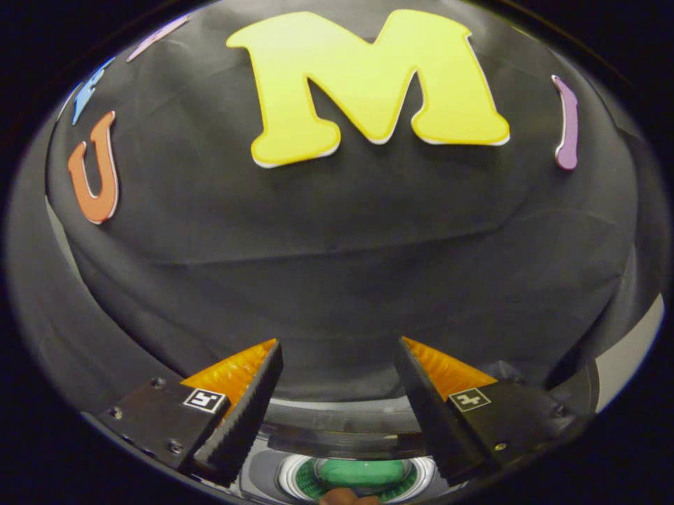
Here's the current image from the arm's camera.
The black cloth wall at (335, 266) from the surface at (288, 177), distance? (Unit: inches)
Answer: 7.4 inches.
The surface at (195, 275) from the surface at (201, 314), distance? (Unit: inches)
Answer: 5.9 inches.
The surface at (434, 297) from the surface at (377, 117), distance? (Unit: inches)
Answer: 15.1 inches.
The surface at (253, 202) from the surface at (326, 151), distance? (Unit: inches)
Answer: 5.6 inches.
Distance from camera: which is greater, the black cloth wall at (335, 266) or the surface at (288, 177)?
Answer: The black cloth wall at (335, 266).
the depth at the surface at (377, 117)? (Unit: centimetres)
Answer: 23.8 centimetres.
